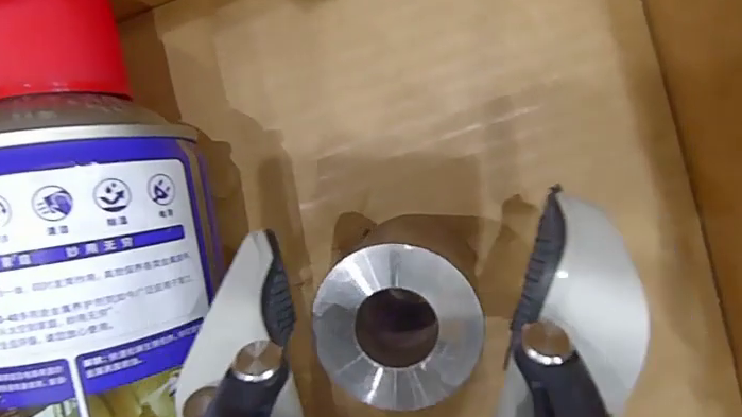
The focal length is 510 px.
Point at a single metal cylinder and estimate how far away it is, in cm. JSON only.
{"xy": [399, 372], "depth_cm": 11.0}
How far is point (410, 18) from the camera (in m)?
0.145
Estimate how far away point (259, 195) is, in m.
0.157
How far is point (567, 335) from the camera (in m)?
0.089
